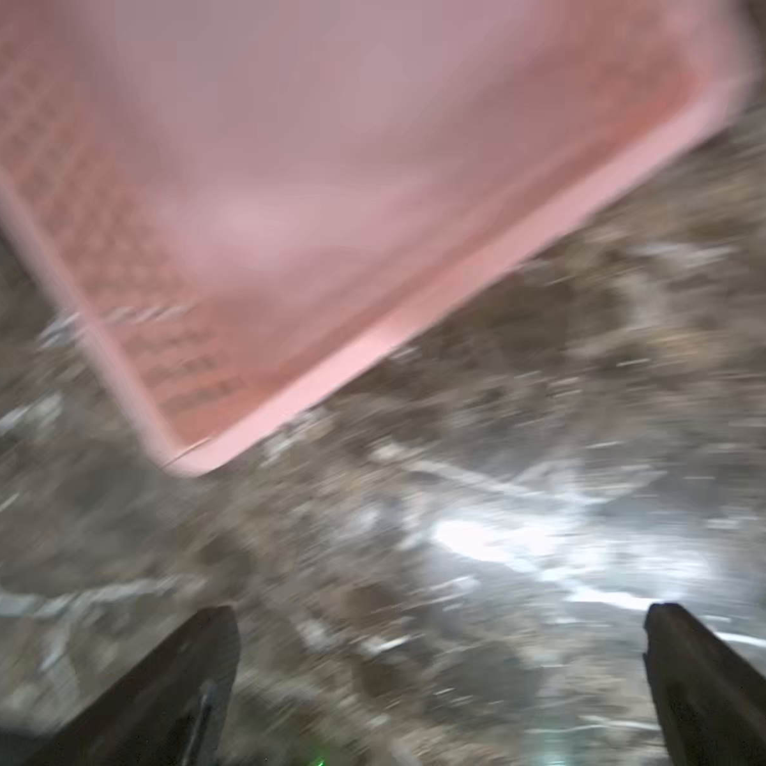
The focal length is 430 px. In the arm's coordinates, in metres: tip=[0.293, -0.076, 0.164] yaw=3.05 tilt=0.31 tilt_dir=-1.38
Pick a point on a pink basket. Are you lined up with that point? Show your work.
Pink basket: pixel (257, 177)
Spot straight below the gripper: (462, 426)
Offset right in the picture ≈ -0.114 m
Offset up in the picture ≈ 0.131 m
Picture right, in the arm's axes = (cos(yaw), sin(yaw)) = (cos(3.05), sin(3.05)) = (-0.996, 0.091)
Picture up, in the arm's axes = (-sin(yaw), cos(yaw)) = (-0.091, -0.996)
Move = offset right * picture right + offset up * picture up = -0.114 * (-0.996, 0.091) + 0.131 * (-0.091, -0.996) = (0.102, -0.141) m
New position = tip + move = (0.293, -0.076) + (0.102, -0.141) = (0.395, -0.217) m
Length of the move = sqrt(0.102^2 + (-0.141)^2) = 0.174 m
Lined up (within 0.02 m)? 0.174 >= 0.02, so no
